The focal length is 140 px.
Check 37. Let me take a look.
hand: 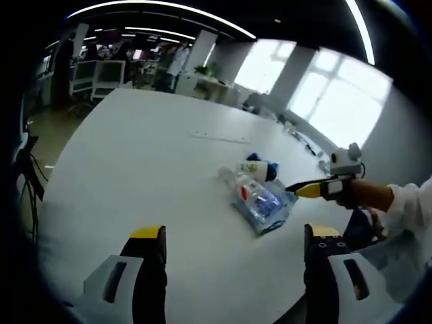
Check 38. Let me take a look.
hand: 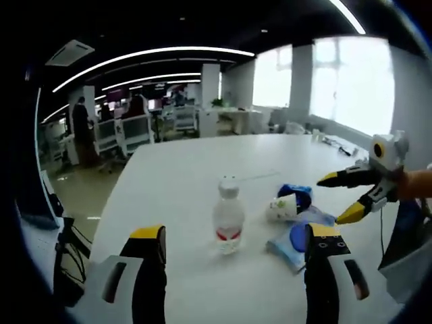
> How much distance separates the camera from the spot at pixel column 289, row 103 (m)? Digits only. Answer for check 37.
2.619
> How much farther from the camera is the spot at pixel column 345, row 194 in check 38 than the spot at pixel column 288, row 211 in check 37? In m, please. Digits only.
0.077
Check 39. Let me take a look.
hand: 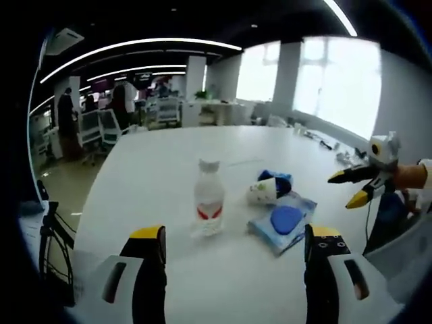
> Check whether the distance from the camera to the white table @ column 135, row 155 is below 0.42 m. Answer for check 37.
yes
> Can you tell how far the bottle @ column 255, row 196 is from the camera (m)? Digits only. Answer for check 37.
0.300
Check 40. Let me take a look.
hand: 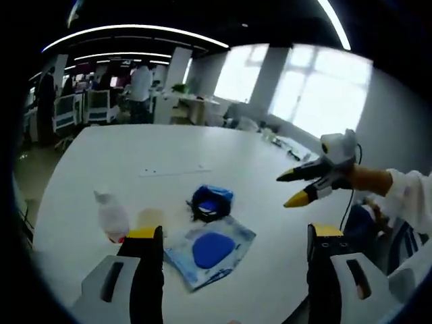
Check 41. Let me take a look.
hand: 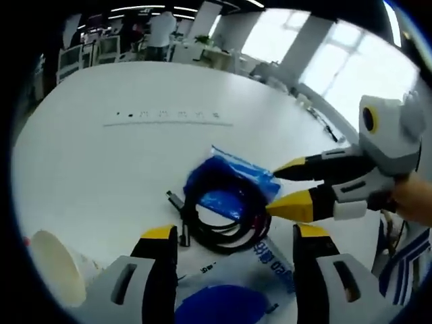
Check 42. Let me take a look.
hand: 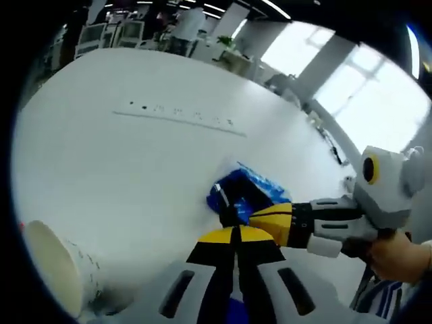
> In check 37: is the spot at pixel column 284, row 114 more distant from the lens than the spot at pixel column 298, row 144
yes
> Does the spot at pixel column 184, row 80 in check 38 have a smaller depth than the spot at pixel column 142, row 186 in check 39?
no
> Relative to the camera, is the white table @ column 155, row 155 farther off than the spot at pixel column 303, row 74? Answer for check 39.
no
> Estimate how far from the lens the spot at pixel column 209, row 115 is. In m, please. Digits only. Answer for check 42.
0.312
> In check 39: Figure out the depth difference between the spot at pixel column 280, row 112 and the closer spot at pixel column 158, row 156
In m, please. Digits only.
2.178
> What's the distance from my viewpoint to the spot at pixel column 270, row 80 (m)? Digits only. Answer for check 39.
2.979
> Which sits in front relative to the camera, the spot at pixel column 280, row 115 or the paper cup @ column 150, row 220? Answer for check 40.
paper cup @ column 150, row 220
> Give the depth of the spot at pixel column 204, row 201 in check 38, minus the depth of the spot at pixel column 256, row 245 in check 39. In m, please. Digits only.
0.160
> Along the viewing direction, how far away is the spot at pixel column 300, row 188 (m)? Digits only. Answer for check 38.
0.481
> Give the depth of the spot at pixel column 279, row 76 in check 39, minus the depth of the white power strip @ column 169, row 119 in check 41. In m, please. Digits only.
2.431
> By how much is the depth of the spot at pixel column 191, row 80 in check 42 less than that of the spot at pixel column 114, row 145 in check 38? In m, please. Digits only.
1.444
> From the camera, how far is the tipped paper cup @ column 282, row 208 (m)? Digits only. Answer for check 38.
0.329
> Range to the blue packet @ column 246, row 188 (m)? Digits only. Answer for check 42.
0.210
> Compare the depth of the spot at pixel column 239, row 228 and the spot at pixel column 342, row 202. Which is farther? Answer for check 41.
spot at pixel column 239, row 228
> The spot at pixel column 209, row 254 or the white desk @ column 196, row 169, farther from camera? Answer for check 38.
white desk @ column 196, row 169
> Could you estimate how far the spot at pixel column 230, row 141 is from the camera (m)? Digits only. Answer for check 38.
0.995
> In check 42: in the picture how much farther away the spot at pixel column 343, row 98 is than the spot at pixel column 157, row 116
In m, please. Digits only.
1.351
